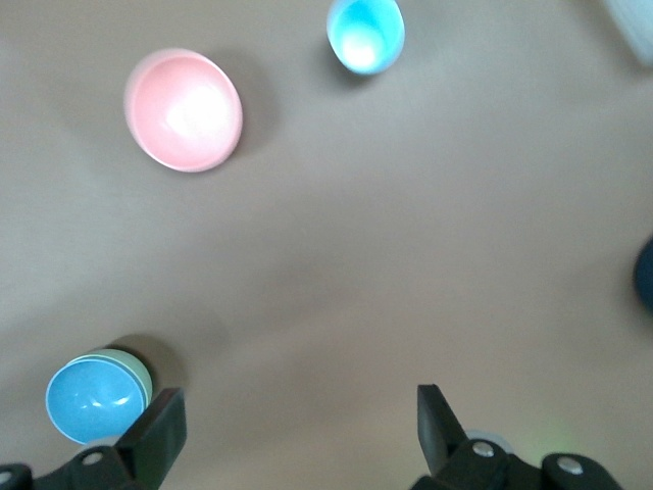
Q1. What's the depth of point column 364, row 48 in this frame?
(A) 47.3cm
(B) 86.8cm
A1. A

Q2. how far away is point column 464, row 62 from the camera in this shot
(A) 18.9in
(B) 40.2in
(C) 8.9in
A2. A

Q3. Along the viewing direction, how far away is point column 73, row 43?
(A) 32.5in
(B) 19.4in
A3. B

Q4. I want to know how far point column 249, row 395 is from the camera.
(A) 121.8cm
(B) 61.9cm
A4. B

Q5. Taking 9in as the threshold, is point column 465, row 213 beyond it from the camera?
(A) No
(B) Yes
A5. B

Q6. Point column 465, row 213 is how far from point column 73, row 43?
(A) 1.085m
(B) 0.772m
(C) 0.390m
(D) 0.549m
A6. D

